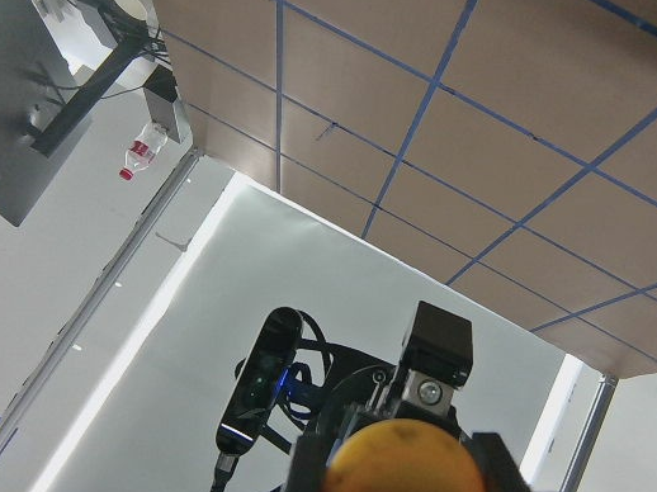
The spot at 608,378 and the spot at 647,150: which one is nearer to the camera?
the spot at 647,150
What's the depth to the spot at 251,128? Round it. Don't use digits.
one hundred twenty-one centimetres
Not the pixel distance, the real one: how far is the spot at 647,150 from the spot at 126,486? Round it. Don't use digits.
two hundred centimetres
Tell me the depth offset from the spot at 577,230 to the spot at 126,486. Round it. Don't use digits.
one hundred thirteen centimetres
